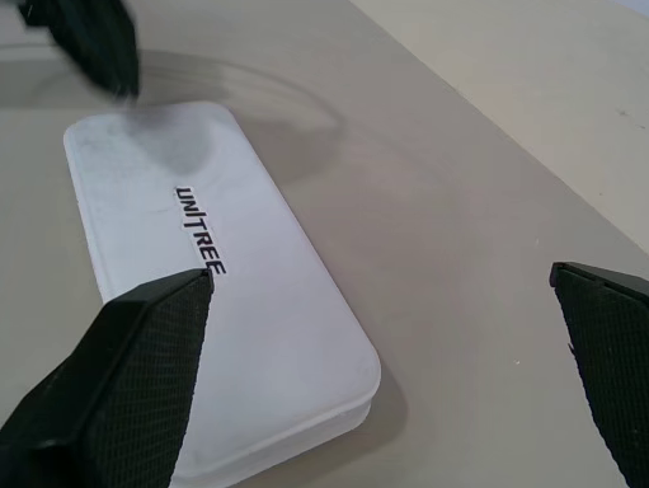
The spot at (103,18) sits 9.1in from the camera.
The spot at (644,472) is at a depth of 2.8in.
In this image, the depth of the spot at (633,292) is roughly 3.0in.
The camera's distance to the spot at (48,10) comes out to 9.1in.
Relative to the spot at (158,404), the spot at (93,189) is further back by 6.4in.
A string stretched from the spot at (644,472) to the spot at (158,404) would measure 2.8in.
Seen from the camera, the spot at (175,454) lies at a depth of 3.2in.
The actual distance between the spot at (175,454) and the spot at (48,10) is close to 9.0in.
